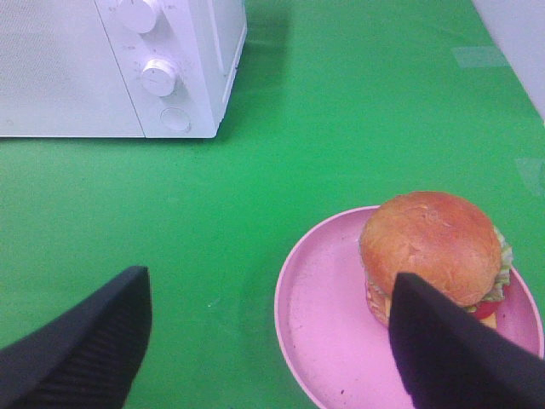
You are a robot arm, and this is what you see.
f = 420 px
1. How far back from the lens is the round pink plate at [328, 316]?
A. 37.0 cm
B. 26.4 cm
A.
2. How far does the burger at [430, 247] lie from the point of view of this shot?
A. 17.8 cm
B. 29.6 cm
B.
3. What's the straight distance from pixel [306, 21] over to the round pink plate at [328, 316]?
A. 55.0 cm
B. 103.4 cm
A.
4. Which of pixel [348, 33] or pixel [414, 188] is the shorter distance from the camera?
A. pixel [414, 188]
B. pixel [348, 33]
A.
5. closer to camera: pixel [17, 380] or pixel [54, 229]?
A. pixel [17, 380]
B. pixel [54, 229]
A.
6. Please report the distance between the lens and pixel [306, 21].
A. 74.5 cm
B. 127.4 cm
A.
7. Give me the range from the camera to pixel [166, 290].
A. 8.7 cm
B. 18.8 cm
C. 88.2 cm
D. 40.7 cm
D.
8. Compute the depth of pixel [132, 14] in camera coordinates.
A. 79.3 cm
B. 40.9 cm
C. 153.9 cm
B.
